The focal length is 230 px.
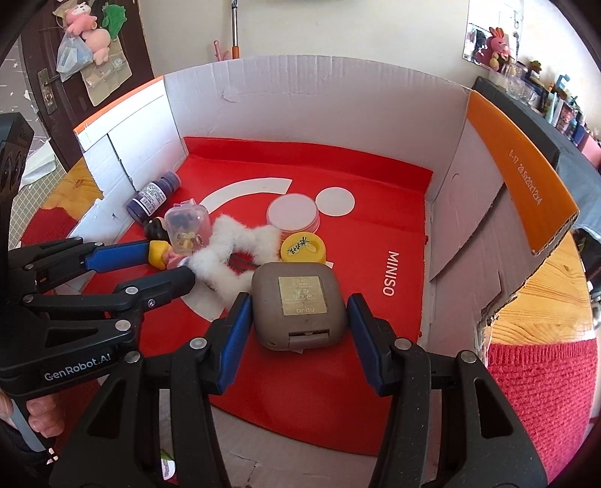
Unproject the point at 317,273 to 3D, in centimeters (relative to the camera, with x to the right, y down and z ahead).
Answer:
(1.1, 1.8, 12.5)

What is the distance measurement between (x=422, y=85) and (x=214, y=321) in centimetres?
18.7

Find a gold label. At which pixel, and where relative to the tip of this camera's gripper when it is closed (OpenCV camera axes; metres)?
(299, 306), offset (-0.001, -0.004, -0.019)

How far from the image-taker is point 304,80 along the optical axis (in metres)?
0.147

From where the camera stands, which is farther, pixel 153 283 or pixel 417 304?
pixel 417 304

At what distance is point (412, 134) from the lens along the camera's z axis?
148 millimetres

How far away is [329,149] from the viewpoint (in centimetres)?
18.6

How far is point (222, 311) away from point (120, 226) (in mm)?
144

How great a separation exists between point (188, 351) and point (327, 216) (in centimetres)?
13.7

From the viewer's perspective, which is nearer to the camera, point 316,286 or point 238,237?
point 316,286

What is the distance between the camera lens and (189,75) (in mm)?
159

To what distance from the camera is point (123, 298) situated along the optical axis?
8.3 cm

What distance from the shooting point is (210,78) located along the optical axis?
0.518 ft

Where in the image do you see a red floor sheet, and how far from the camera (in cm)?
(376, 210), 17.7 cm

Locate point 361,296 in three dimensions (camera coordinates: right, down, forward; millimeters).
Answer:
(31, 27, 108)

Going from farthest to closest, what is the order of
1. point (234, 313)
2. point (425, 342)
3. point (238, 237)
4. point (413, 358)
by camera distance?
point (238, 237) → point (425, 342) → point (234, 313) → point (413, 358)

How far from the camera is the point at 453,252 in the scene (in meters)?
0.119

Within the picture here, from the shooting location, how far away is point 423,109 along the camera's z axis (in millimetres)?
129

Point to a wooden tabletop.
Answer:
(541,297)
